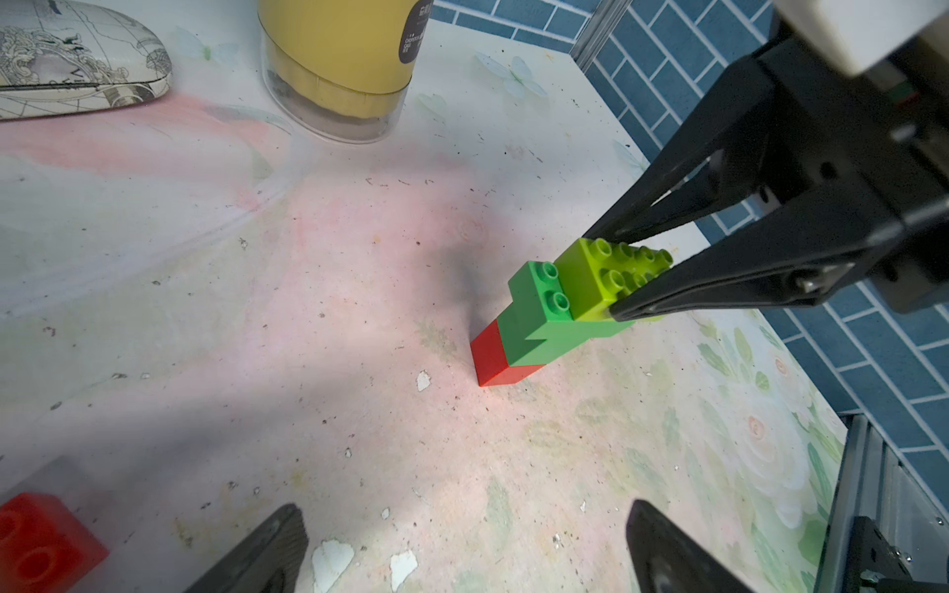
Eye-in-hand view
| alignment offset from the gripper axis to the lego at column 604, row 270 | 6 cm right, then 4 cm up. |
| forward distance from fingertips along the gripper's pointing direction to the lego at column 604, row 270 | 8 cm. |
